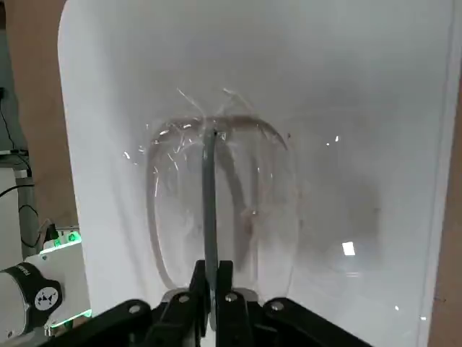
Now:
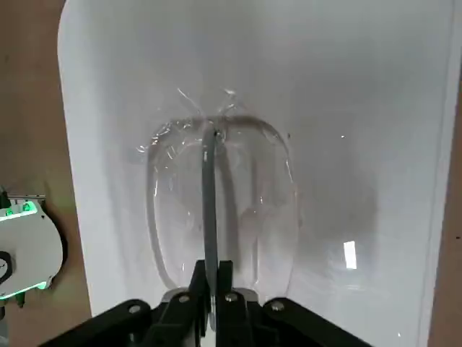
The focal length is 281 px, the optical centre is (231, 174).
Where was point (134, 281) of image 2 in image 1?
hidden
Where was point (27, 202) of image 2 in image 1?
[72, 233]
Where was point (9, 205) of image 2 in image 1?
[57, 237]
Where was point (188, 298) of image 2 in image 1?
on the gripper
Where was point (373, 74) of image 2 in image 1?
[407, 76]
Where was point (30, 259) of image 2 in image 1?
[78, 287]
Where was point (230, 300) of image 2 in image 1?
on the gripper
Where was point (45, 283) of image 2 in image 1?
[91, 310]
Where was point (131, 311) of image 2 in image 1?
on the gripper
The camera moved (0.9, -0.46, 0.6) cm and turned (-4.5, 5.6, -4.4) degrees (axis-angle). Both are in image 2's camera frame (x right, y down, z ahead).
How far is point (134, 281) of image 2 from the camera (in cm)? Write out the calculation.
In image 1: hidden, so can't triangulate
Depth ≈ 20.7 cm
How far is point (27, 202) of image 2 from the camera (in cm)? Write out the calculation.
In image 1: (72, 233)
Lens distortion: small
With the camera's turn undone = (72, 233) rotated by (4.5, -5.6, 4.4) degrees = (32, 199)
Disparity in x = 32 − 27 = 5 px, too small to triangulate
Depth ≈ 57.0 cm
